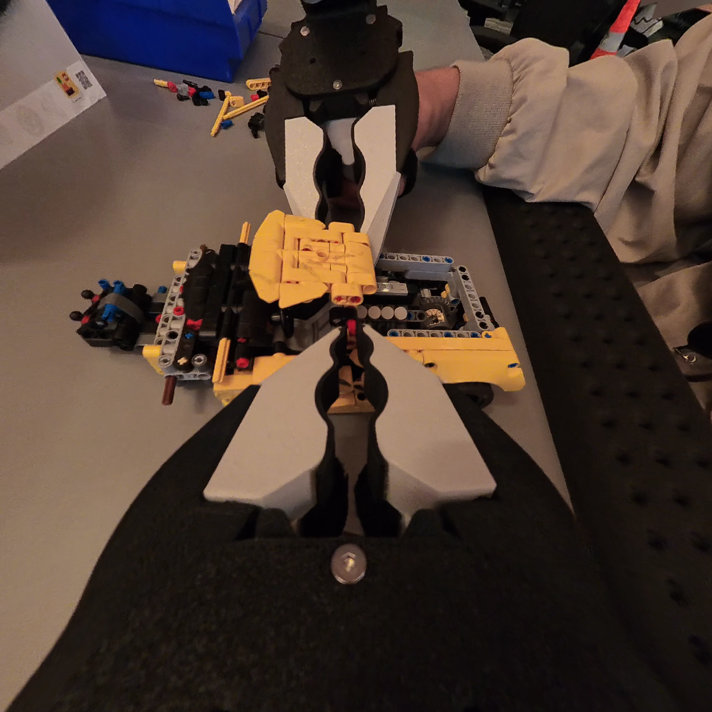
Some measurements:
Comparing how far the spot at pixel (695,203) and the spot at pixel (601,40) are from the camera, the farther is the spot at pixel (601,40).
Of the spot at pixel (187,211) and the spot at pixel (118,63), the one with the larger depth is the spot at pixel (118,63).
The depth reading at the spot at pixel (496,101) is 10.3 inches.
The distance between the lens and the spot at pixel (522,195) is 11.9 inches.
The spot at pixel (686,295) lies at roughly 10.8 inches from the camera.
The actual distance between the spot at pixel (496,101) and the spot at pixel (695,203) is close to 8.5 inches.
